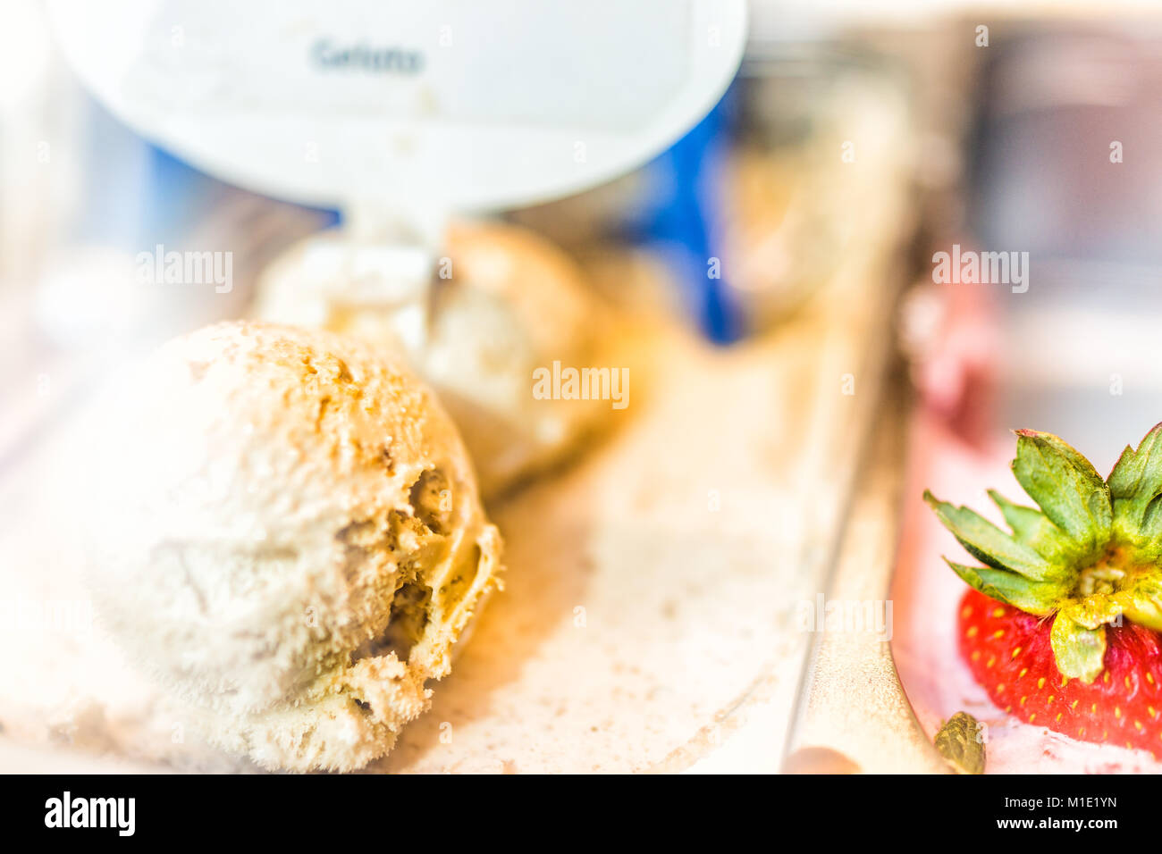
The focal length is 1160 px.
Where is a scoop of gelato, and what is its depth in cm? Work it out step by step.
Position in the image: (289, 538)
Edges: (215, 325), (365, 761)
Apparent size = √((365 − 215)² + (761 − 325)²) = 461 px
Real size ≈ 5.5 cm
Distance = focal length × real size / apparent size = 1160 × 5.5 / 461 = 13.8 cm
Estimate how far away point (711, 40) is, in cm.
16.0
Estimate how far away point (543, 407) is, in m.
0.194
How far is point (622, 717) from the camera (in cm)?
14.8
